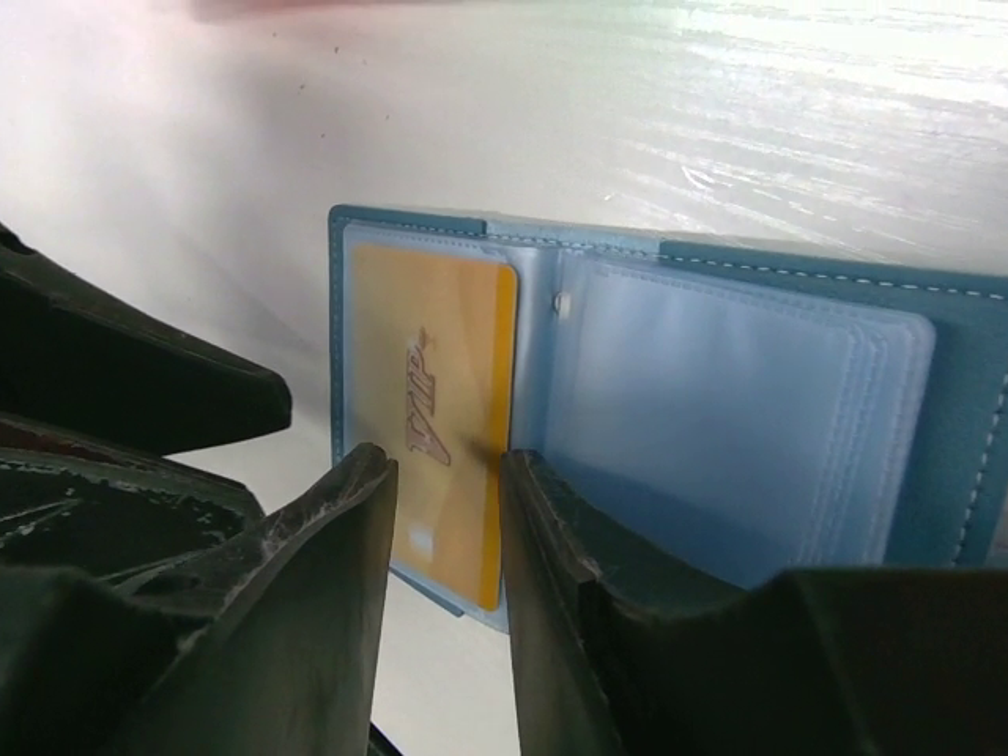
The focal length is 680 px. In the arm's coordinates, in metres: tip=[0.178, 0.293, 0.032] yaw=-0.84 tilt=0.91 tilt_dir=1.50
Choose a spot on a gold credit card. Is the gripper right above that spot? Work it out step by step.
Gold credit card: pixel (430, 314)
Going straight down, the gripper lands at: (493, 438)
Gap right in the picture ≈ -0.024 m
Gap up in the picture ≈ 0.027 m
Picture right, in the arm's axes = (cos(yaw), sin(yaw)) = (cos(-0.84), sin(-0.84)) = (0.667, -0.745)
Picture up, in the arm's axes = (-sin(yaw), cos(yaw)) = (0.745, 0.667)
Move = gap right · picture right + gap up · picture up = -0.024 · (0.667, -0.745) + 0.027 · (0.745, 0.667) = (0.004, 0.036) m
New position = tip + move = (0.178, 0.293) + (0.004, 0.036) = (0.182, 0.329) m
Distance to move = √(0.004² + 0.036²) = 0.036 m
Lined up (within 0.02 m)? 0.036 ≥ 0.02, so no
